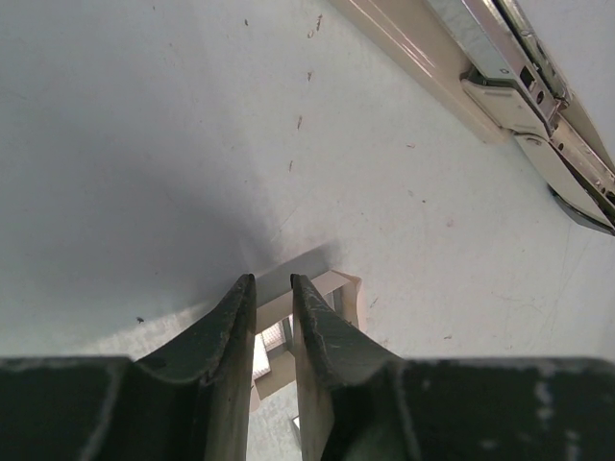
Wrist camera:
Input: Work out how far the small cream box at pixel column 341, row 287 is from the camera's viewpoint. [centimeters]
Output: 17.0 centimeters
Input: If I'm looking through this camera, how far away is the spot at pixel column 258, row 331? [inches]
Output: 6.0 inches
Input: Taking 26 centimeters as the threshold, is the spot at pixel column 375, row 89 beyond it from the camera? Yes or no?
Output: No
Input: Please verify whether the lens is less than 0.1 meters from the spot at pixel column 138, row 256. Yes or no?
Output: No
